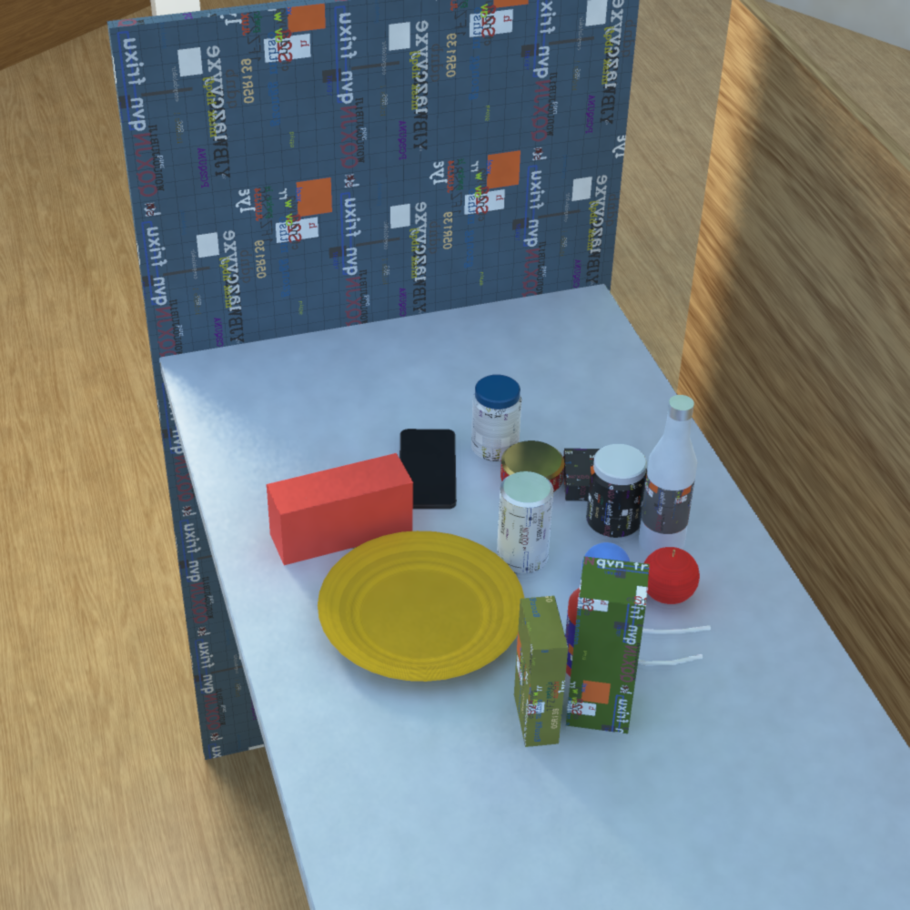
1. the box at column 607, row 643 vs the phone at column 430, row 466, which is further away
The phone.
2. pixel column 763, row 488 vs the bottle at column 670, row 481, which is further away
Pixel column 763, row 488.
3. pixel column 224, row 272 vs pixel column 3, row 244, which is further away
Pixel column 3, row 244.
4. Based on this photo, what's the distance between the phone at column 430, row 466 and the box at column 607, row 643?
0.51 m.
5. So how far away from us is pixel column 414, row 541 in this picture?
2.05 m.
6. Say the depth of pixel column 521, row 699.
1.82 m.
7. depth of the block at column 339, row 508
2.01 m.
